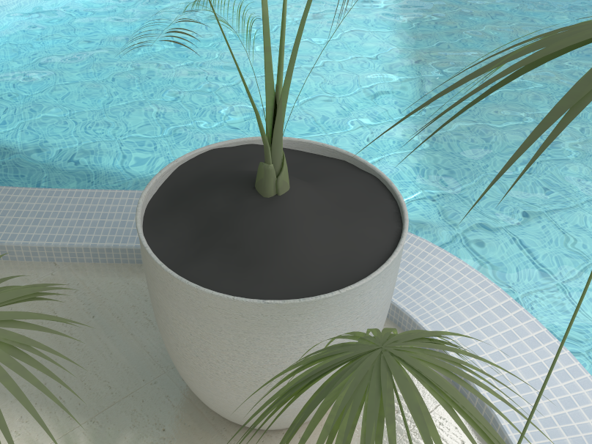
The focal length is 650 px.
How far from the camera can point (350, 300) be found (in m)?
1.41

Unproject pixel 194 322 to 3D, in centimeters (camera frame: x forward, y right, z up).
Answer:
(144, -23, -22)

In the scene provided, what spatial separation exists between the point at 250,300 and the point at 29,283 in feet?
4.08

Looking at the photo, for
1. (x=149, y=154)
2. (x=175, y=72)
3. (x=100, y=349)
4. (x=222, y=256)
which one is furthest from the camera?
(x=175, y=72)

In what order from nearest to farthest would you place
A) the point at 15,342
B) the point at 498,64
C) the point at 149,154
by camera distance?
1. the point at 498,64
2. the point at 15,342
3. the point at 149,154

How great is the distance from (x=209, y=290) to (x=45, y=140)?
8.19 feet

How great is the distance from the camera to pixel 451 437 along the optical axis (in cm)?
185

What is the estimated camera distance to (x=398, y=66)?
4356mm

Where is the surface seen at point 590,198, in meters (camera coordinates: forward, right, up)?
(3.24, 1.44, 0.12)

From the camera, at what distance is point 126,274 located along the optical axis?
231 cm

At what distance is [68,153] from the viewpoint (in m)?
3.38

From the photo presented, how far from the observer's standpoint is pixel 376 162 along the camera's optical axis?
3.42 metres

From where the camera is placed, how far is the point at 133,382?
1.94m

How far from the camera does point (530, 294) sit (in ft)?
8.82

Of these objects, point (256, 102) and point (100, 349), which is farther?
point (256, 102)

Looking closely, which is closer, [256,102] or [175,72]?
[256,102]

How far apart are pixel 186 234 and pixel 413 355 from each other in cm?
69

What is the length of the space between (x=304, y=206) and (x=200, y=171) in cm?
35

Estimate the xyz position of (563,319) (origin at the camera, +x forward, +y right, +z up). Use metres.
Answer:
(2.59, 1.04, -0.38)

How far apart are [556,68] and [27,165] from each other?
3.40m

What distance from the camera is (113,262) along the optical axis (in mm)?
2350

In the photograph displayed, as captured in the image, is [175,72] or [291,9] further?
[291,9]

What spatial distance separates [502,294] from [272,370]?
103 centimetres
